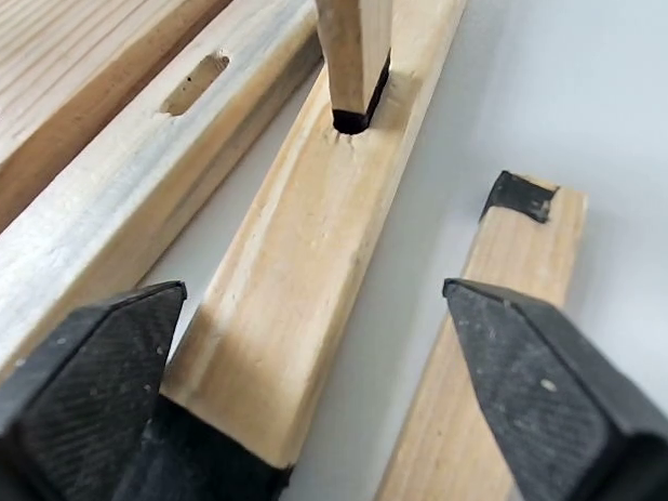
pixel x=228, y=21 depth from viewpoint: 0.129 m
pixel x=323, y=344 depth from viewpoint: 0.083 m
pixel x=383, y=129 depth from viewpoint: 0.108 m
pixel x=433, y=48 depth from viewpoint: 0.124 m
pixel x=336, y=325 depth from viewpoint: 0.086 m
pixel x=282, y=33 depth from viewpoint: 0.127 m
